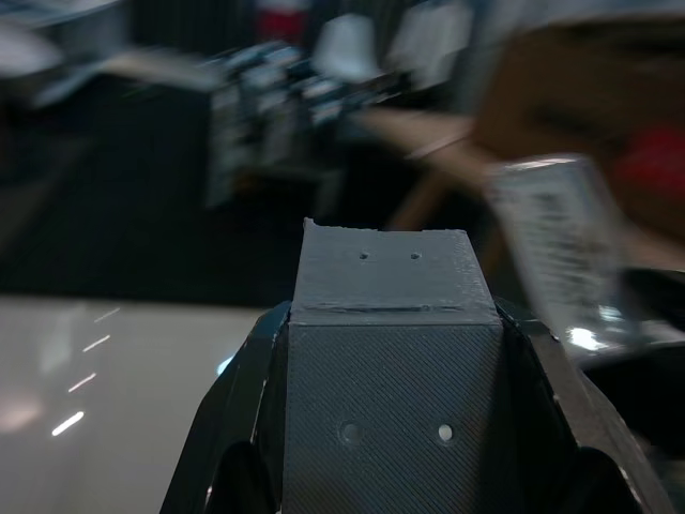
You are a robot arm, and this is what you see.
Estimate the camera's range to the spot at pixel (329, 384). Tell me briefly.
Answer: That's 8.3 centimetres.
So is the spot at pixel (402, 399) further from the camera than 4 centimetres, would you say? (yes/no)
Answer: Yes
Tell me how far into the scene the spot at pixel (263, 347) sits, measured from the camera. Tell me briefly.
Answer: Looks like 8.2 centimetres.
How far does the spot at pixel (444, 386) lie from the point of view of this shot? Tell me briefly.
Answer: 8.3 centimetres or so.
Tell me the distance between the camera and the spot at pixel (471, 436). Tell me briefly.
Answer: About 8.1 centimetres.
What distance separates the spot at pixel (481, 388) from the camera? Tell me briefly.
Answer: Around 8.3 centimetres.
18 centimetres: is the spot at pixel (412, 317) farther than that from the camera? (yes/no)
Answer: No
